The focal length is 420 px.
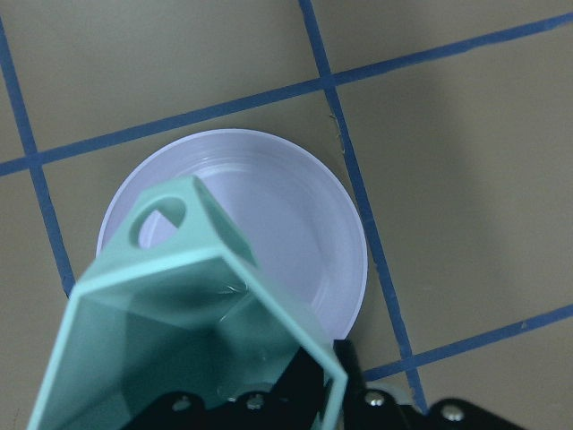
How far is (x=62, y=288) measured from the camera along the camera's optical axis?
0.33 meters

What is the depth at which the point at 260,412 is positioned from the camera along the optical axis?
109 mm

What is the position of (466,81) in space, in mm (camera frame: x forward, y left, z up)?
(346, -148, 113)

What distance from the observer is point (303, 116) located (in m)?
0.34

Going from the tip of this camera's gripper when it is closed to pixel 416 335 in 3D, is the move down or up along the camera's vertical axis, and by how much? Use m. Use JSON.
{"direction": "down", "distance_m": 0.041}

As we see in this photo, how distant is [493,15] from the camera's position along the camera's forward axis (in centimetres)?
34.9

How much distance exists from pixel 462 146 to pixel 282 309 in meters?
0.27

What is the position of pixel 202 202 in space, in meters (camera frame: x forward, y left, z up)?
(0.167, 0.035, 0.006)

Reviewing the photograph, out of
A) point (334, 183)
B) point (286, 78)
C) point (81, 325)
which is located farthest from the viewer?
point (286, 78)

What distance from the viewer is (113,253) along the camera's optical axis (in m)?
0.14

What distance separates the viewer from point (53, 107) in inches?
12.76

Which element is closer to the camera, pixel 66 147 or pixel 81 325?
pixel 81 325

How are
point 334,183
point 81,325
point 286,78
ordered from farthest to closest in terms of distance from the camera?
point 286,78 → point 334,183 → point 81,325

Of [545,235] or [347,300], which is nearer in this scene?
[347,300]

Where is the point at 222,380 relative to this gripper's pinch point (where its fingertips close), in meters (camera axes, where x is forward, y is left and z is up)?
(0.044, 0.045, -0.023)

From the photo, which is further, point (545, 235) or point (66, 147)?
point (545, 235)

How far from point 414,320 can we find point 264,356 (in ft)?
0.59

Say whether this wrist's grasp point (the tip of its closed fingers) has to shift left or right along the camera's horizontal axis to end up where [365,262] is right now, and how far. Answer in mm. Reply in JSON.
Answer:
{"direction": "right", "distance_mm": 45}

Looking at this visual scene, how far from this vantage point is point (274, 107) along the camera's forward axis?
0.34 metres

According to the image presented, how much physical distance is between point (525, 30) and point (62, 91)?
38.3 cm

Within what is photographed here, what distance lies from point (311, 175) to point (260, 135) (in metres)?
0.05

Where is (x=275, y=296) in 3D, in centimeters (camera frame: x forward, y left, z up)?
(13.8, 0.5, -2.7)

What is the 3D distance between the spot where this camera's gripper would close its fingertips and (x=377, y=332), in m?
0.20

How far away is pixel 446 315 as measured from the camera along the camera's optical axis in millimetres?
345

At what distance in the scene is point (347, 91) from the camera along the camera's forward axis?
1.114 feet

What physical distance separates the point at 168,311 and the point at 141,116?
20.7 cm

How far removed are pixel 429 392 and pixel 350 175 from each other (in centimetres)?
19.2
